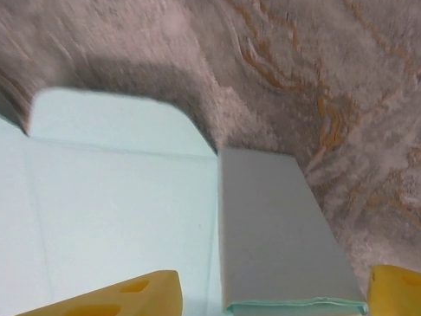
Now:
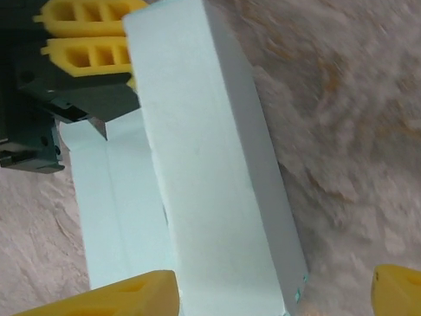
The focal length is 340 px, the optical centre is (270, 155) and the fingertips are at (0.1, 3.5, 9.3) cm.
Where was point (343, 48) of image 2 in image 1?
[358, 96]
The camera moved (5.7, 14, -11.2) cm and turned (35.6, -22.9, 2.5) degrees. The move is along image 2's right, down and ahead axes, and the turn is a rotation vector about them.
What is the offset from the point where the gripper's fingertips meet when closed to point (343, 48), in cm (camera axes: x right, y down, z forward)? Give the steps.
Same point in image 1: (358, 96)
Lens distortion: small
Corrected for the turn = (358, 96) rotated by (-35.6, 22.9, -2.5) degrees = (556, 326)
Disparity in y = 326 − 48 = 278 px
Pixels from centre = 326 − 155 = 171 px
Depth = (focal length × move down − pixels from centre × move ahead) / disparity = (340 × 14 − 171 × (-11.2)) / 278 = (4760 − (-1915.2)) / 278 = 6675.2 / 278 = 24.0 cm
Right of the camera = (x − centre x) × depth / focal length = (343 − 270) × 24.0 / 340 = 5.2 cm
Down from the camera = (y − centre y) × depth / focal length = (48 − 155) × 24.0 / 340 = -7.6 cm
Offset = (right, down, depth) − fingertips = (5.2, -7.6, 24.0) − (0.1, 3.5, 9.3) = (5.1, -11.1, 14.7) cm
Between the fingers? no
